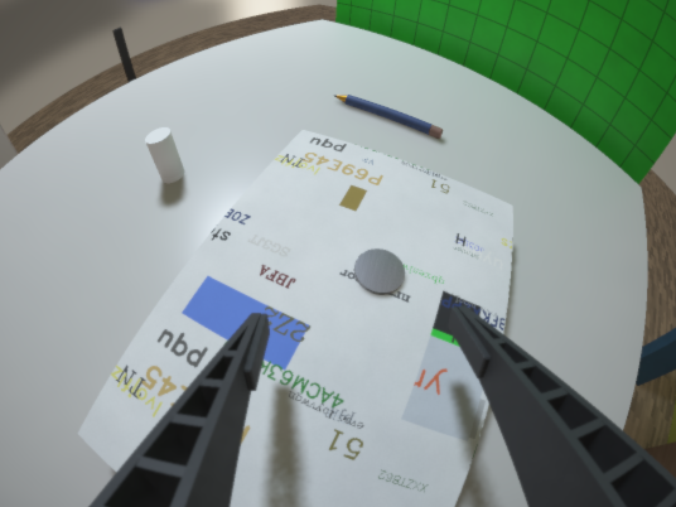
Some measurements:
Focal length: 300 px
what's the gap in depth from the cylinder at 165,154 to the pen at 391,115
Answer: Roughly 7.9 cm.
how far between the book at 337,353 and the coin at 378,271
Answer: 4.4 cm
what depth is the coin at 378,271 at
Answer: About 14.4 cm from the camera.
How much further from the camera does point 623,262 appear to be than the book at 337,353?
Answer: By about 7.8 cm.
